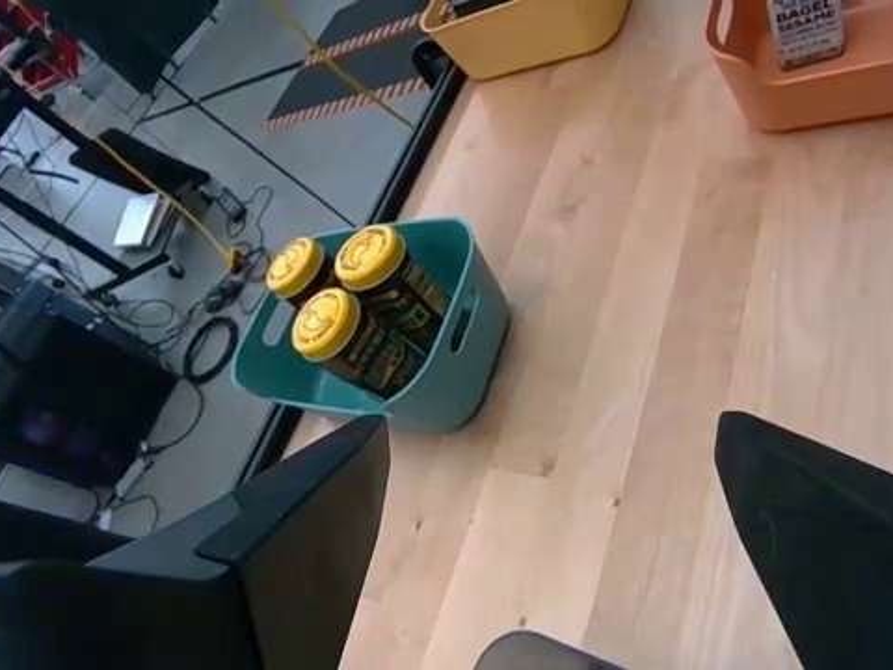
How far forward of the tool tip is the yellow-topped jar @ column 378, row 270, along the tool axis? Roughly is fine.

29 centimeters

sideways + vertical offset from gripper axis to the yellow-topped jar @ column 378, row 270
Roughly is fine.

left by 8 centimeters / down by 4 centimeters

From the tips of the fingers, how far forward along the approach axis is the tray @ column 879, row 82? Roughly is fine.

29 centimeters

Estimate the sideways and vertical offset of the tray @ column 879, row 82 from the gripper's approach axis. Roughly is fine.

right by 22 centimeters / up by 8 centimeters

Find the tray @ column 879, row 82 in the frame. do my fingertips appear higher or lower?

lower

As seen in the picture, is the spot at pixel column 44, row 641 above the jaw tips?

no

